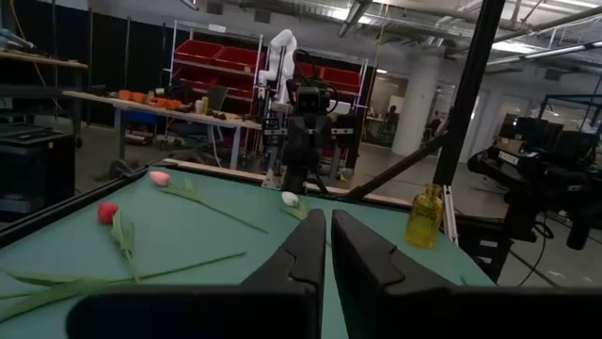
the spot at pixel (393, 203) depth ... 32 in.
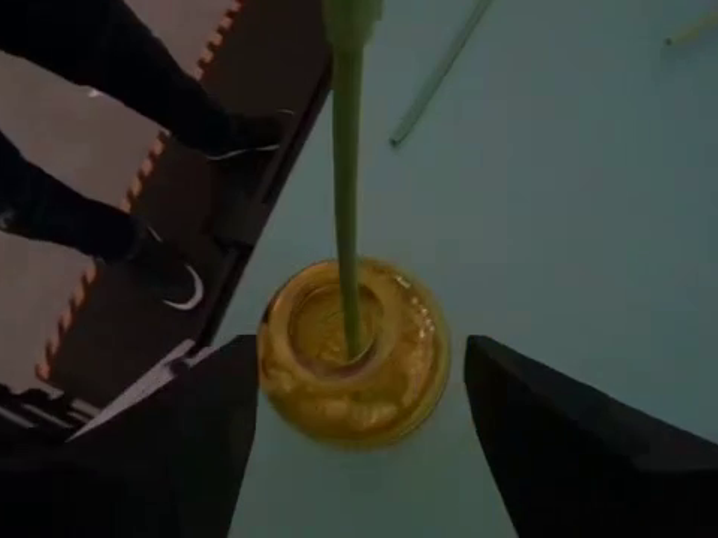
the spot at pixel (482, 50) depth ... 12 in.
